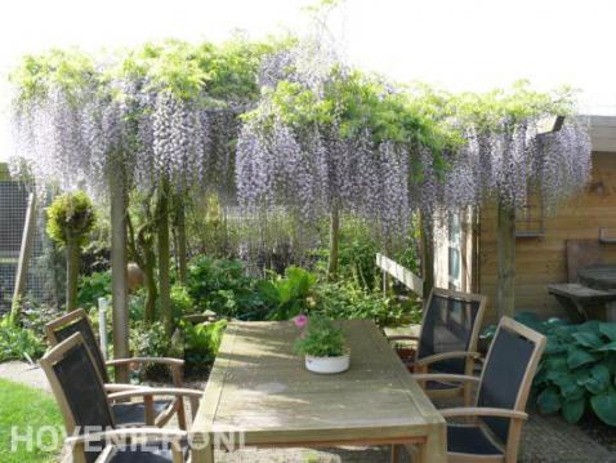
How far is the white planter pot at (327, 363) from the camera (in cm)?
263.3
